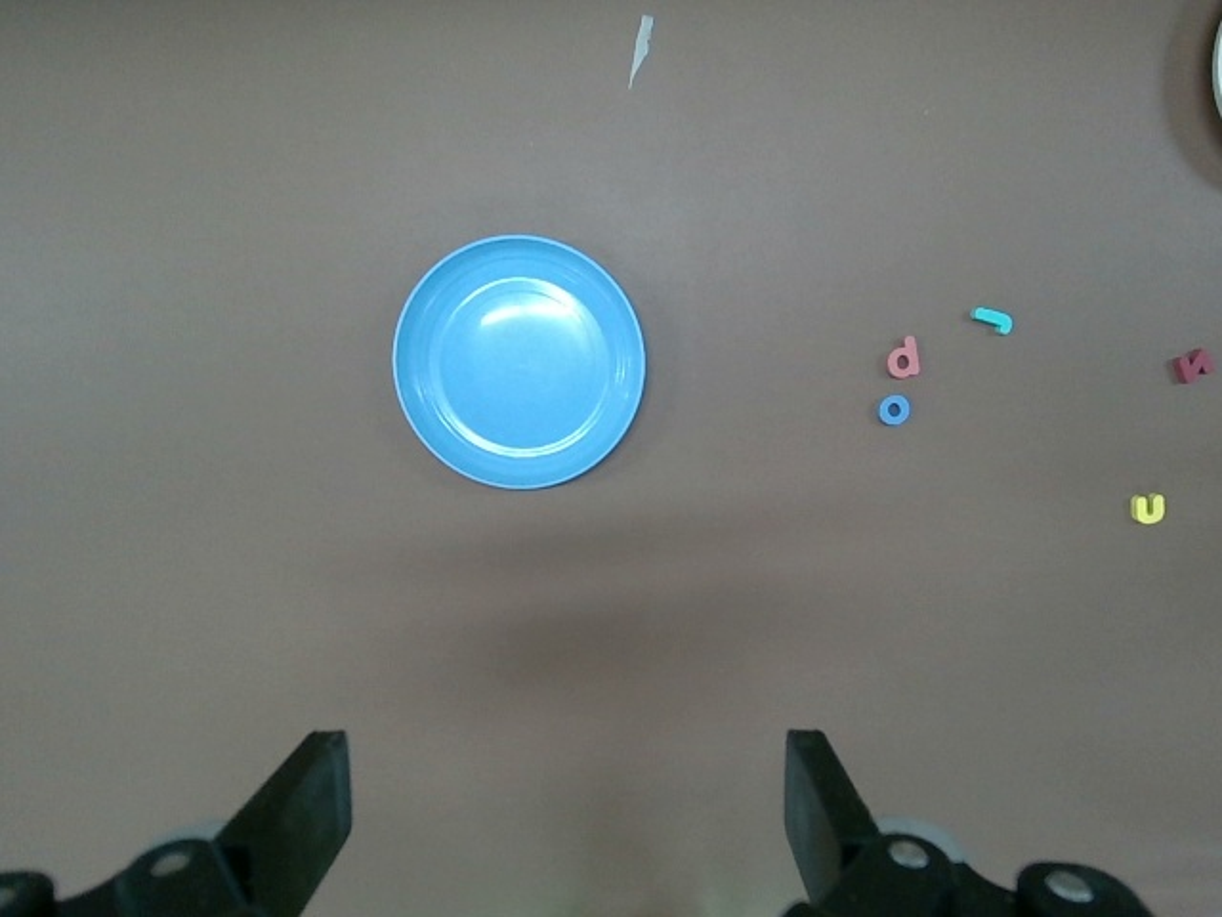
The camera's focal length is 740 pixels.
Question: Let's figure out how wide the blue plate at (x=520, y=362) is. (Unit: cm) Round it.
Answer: 20 cm.

